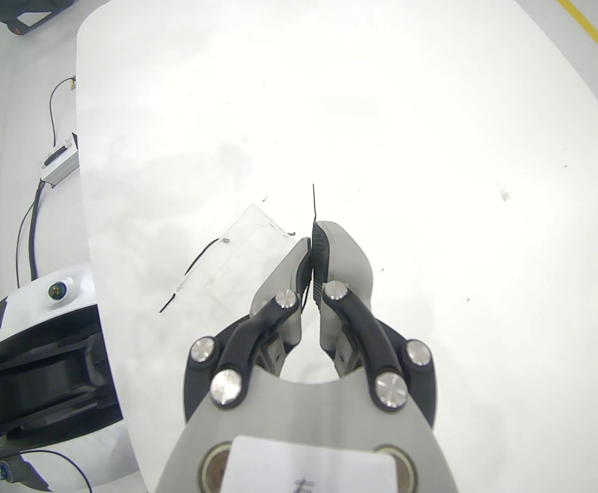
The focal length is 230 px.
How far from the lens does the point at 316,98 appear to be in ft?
0.786

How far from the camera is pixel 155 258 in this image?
0.706 ft

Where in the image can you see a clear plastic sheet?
(238, 256)

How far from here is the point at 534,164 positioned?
0.210 meters

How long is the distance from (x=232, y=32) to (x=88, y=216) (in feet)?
0.919

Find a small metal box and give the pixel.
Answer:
[59, 161]

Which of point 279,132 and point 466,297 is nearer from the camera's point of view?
point 466,297

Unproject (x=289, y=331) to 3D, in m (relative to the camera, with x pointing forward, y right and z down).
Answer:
(0.084, -0.007, 0.036)

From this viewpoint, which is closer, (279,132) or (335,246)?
(335,246)

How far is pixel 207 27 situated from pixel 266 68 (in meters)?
0.116

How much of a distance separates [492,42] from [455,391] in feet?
1.208

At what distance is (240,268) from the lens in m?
0.209

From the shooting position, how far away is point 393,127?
227 mm

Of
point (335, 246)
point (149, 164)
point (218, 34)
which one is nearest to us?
point (335, 246)

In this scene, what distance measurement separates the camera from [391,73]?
9.44 inches

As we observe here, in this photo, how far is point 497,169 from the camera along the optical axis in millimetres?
212

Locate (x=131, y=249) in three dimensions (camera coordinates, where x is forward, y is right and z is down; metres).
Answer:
(0.218, -0.183, 0.013)

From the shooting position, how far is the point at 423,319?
7.58 inches

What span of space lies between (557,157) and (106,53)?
56.2cm
